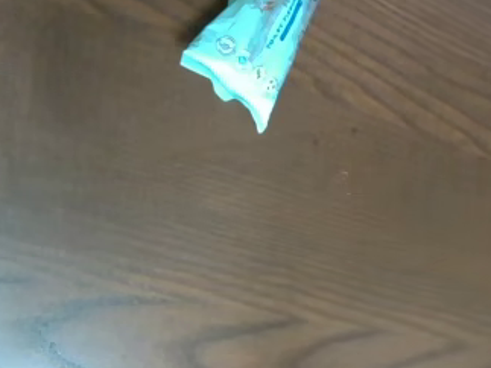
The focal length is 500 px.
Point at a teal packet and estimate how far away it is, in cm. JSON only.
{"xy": [239, 53], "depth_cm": 33.4}
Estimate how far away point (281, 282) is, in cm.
40.7
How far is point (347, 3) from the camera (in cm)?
39.5
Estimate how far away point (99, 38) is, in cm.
33.3
